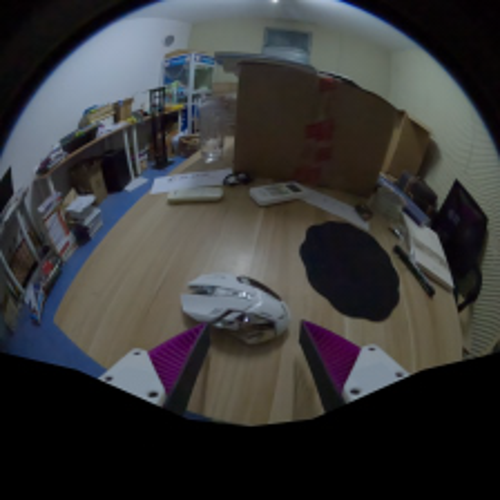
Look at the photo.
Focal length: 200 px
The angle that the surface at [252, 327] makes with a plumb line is 38 degrees.
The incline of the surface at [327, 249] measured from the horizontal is 1 degree.
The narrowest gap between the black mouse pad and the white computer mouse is 7 cm.
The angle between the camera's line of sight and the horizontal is 46 degrees.
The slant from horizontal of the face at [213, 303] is 21 degrees.
